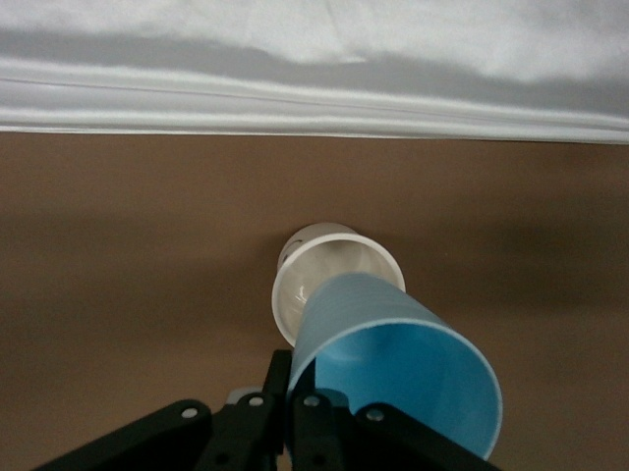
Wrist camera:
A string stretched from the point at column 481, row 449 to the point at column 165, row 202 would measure 0.29 metres.
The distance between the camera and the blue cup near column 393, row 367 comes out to 0.19 metres.
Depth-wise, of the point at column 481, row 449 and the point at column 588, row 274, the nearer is the point at column 481, row 449.
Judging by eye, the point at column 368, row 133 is 0.33 metres from the camera.
